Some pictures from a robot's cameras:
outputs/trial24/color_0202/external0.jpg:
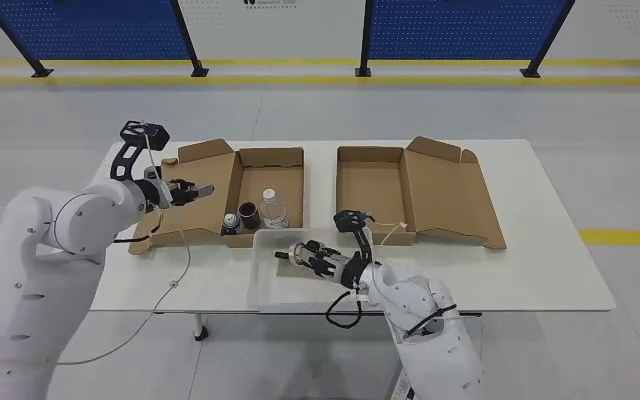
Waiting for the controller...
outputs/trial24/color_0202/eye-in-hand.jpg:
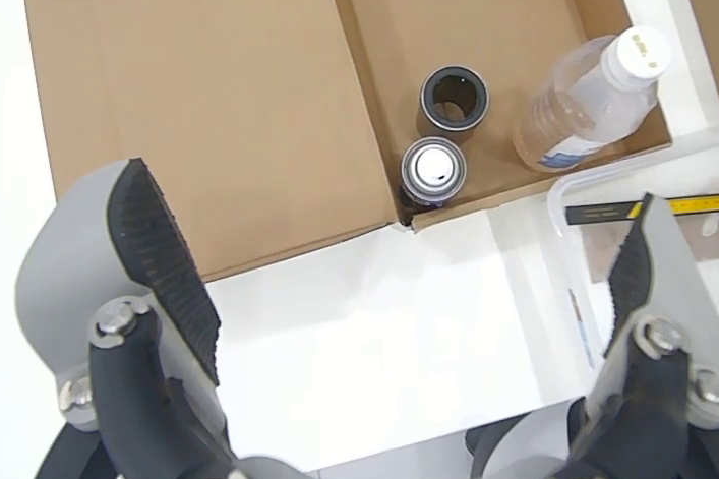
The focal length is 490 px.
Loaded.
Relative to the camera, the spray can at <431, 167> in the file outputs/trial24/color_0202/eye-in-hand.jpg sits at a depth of 32.0 centimetres.
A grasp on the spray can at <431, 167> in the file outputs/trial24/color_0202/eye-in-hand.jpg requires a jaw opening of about 4.8 centimetres.
